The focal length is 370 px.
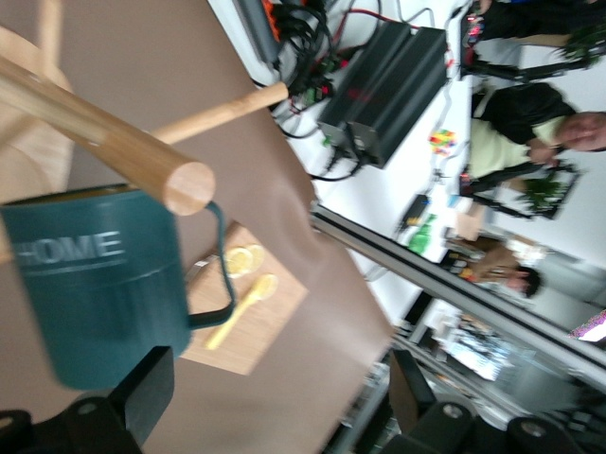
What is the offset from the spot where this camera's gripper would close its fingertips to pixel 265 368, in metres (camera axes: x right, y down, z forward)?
(-0.090, 0.281, 0.749)

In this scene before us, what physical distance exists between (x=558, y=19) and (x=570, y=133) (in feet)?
1.85

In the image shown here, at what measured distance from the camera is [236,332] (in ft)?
2.37

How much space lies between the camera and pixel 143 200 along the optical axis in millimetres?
173

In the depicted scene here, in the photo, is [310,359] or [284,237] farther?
[310,359]

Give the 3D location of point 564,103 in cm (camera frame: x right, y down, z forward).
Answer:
(120.5, -59.4, 169.3)

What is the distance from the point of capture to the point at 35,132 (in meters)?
0.34

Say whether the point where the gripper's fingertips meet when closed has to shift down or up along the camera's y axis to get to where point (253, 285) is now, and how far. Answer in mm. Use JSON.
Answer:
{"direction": "down", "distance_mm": 40}

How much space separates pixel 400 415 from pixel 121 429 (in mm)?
91

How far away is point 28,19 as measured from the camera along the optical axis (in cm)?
31.5

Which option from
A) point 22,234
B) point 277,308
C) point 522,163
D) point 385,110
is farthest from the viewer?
point 522,163

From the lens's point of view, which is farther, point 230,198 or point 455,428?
point 230,198

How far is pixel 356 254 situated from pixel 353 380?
0.79 m

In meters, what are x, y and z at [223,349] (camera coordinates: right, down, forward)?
(-0.160, 0.232, 0.716)

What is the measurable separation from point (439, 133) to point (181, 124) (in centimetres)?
105.3

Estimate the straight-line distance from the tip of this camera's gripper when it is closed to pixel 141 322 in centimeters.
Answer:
7.7

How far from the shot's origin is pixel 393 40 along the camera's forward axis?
2.191ft

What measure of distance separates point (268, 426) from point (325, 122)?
2.924 ft

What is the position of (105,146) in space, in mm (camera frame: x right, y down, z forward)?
(-93, -39, 169)

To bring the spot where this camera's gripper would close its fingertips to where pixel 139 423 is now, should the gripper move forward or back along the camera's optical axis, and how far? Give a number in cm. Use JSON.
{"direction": "back", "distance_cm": 4.2}

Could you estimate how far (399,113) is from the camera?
2.111 ft

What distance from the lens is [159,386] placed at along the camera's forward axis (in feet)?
0.45

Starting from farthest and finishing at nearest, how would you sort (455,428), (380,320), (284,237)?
1. (380,320)
2. (284,237)
3. (455,428)

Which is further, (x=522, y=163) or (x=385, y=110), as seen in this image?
(x=522, y=163)

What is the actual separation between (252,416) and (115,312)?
0.92m

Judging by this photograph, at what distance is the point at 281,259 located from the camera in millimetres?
759

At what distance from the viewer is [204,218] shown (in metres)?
0.56
